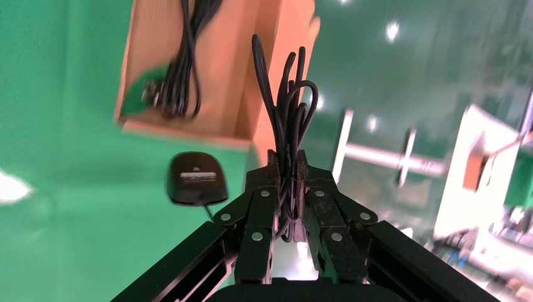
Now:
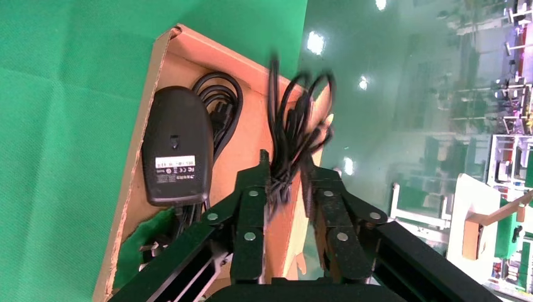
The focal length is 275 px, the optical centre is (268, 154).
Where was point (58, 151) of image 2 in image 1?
[79, 11]
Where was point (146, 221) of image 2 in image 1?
[147, 76]
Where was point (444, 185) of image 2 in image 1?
hidden
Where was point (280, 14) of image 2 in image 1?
out of view
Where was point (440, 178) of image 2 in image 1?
hidden
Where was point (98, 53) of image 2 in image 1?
out of view
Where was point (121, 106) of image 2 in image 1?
out of view
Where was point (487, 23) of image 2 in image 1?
out of view
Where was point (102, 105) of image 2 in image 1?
out of view
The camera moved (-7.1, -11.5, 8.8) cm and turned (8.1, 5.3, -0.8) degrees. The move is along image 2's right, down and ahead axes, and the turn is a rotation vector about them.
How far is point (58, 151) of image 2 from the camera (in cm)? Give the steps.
In image 1: (79, 11)
Lens distortion: small
Corrected for the turn = (79, 11) rotated by (-8.1, -5.3, 0.8) degrees = (55, 47)
Disparity in y = 47 - 151 = -104 px
Pixels from centre = 47 - 154 = -107 px
Depth = (focal length * move down - pixels from centre * move ahead) / disparity = (275 * (-11.5) - (-107) * 8.8) / (-104) = (-3162.5 - (-941.6)) / (-104) = -2220.9 / (-104) = 21.4 cm
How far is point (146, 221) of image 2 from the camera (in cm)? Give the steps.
In image 1: (147, 76)
Lens distortion: small
Corrected for the turn = (147, 76) rotated by (-8.1, -5.3, 0.8) degrees = (120, 112)
Disparity in y = 112 - 221 = -109 px
Pixels from centre = 112 - 154 = -42 px
Depth = (focal length * move down - pixels from centre * move ahead) / disparity = (275 * (-11.5) - (-42) * 8.8) / (-109) = (-3162.5 - (-369.6)) / (-109) = -2792.9 / (-109) = 25.6 cm
